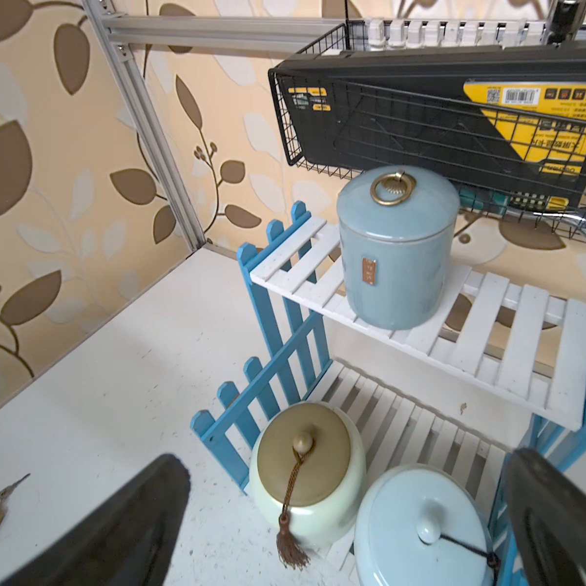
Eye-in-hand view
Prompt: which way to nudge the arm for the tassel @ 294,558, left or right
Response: left

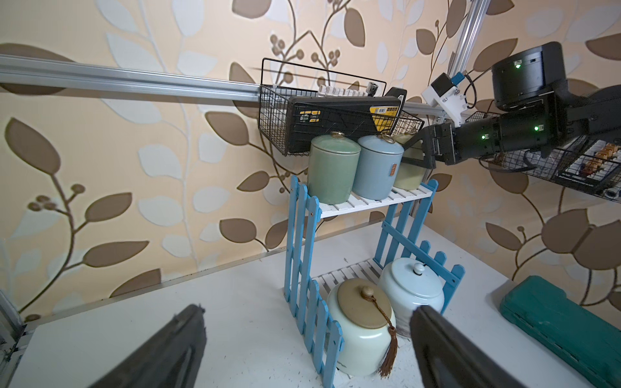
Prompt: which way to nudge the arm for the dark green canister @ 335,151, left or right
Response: right

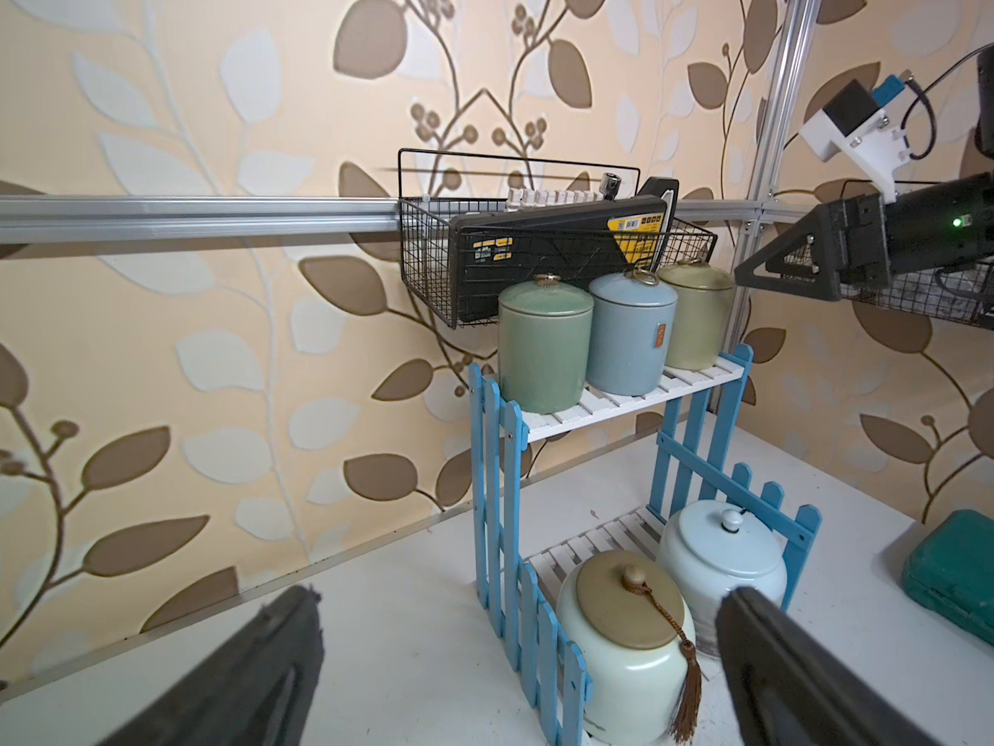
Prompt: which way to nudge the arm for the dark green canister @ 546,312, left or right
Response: right

